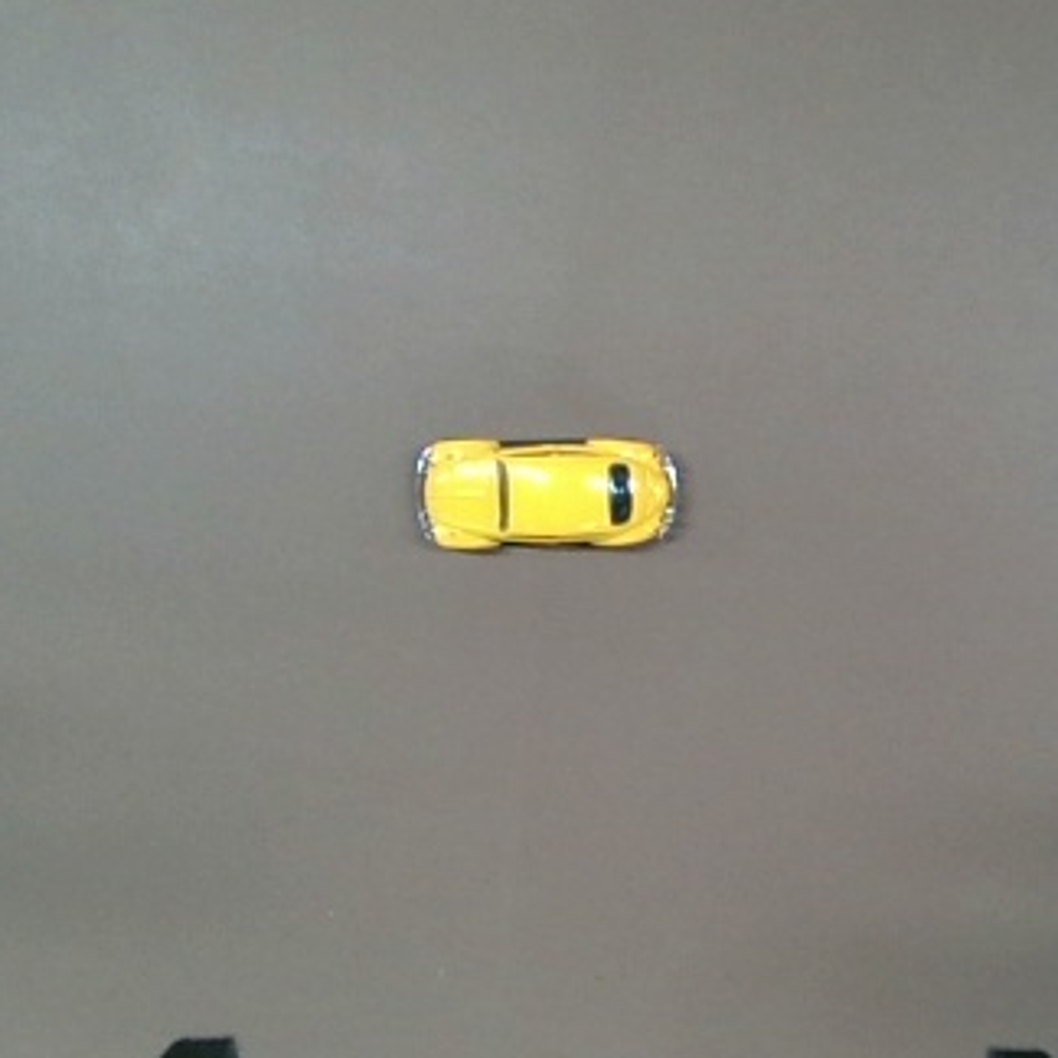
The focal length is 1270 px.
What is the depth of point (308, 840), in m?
0.584
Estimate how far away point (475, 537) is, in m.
0.549
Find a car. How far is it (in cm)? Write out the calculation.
Position in the image: (553, 494)
Edges: (419, 494), (677, 494)
Apparent size = 677 − 419 = 258 px
Real size ≈ 11.1 cm
Depth = focal length × real size ÷ apparent size = 1270 × 11.1 ÷ 258 = 54.6 cm
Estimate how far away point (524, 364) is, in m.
0.556
